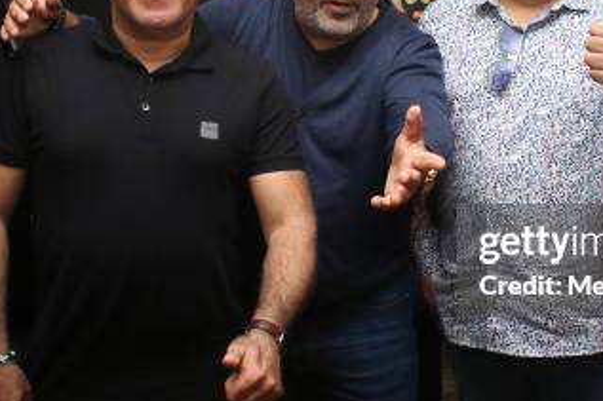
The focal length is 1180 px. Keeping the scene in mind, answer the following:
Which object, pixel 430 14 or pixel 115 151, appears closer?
pixel 115 151

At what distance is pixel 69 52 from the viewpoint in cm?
181

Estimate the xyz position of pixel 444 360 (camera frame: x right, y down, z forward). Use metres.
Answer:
(0.30, 0.34, 2.51)

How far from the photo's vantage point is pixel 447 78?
6.61 feet

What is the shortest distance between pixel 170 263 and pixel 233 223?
0.11m

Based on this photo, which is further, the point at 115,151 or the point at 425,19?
the point at 425,19

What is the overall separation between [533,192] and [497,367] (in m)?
0.33

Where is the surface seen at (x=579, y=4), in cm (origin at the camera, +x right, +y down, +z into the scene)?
(47, -33, 198)

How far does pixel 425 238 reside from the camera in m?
2.12

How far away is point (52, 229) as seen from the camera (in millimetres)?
1769

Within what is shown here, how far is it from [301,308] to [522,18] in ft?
2.10

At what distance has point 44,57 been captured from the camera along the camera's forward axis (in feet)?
5.93

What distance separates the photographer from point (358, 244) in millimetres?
2045

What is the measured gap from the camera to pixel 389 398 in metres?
2.10

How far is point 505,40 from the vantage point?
200 cm

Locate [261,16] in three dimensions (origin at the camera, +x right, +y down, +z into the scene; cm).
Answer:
(-7, -33, 211)

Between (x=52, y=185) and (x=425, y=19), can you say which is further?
(x=425, y=19)

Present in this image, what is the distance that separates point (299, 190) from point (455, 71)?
39 cm

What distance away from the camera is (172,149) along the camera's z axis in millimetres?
1731

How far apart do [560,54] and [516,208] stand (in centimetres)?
27

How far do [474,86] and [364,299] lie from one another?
420 millimetres
